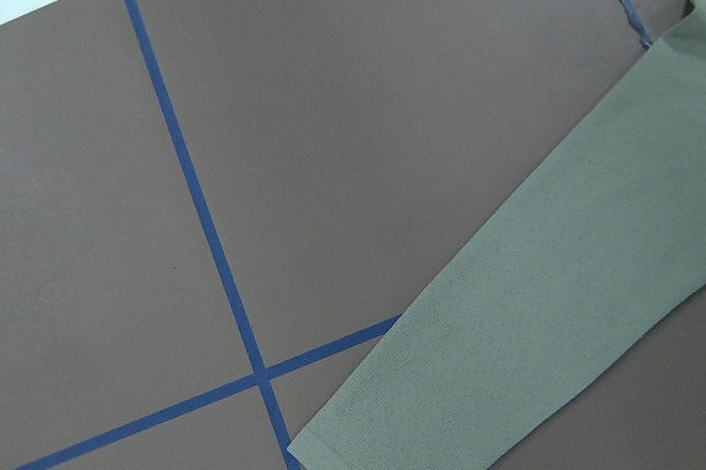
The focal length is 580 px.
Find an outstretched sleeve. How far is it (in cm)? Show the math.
Position in the image: (641, 207)
Edges: (505, 203), (647, 330)
Apparent size = sqrt((647 - 505)**2 + (330 - 203)**2) = 191 px
Real size ~ 14.8 cm
Depth = focal length * real size / apparent size = 580 * 14.8 / 191 = 44.9 cm
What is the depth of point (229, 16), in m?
0.523
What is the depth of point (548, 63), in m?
0.490
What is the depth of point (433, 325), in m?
0.463
